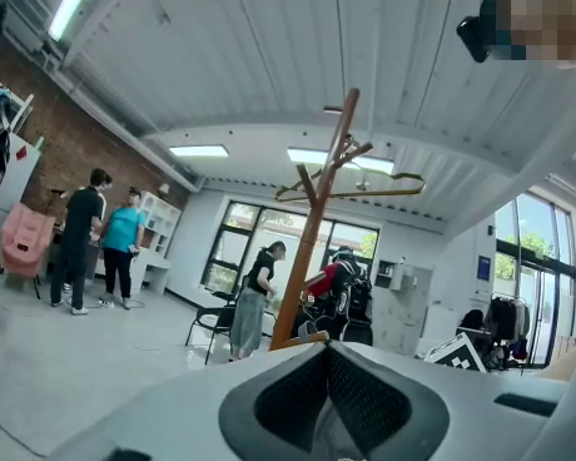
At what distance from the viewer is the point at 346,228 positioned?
143.87 inches

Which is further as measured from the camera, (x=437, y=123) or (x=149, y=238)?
(x=149, y=238)

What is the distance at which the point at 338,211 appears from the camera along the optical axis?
3.641 m

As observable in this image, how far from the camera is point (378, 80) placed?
136.4cm

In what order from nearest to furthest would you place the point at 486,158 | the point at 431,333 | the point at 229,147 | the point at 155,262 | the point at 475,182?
the point at 486,158 < the point at 475,182 < the point at 431,333 < the point at 229,147 < the point at 155,262

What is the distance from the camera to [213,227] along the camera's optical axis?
14.162ft

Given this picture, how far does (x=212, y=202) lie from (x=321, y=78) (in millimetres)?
3765

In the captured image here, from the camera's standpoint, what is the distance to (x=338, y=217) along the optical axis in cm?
366.1

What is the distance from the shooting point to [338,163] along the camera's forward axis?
406mm

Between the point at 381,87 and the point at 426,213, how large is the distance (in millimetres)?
2560

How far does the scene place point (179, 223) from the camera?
459.2 centimetres

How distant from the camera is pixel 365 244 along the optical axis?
344.4 centimetres

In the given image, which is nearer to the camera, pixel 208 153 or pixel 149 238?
pixel 208 153

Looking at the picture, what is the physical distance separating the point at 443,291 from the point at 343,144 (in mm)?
3671

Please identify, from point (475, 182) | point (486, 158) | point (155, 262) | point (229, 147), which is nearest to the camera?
point (486, 158)

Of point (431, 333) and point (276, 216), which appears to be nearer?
point (431, 333)

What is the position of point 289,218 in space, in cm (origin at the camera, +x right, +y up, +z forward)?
(3.8, 26.3, 417.4)

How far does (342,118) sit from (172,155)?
4433mm

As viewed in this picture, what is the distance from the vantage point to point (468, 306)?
2.367 meters

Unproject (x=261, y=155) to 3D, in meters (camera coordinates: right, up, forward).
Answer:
(-0.471, 1.260, 3.156)

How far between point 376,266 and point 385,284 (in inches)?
15.72

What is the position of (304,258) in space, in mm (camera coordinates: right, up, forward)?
(34, -58, 383)

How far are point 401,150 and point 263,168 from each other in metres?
2.380
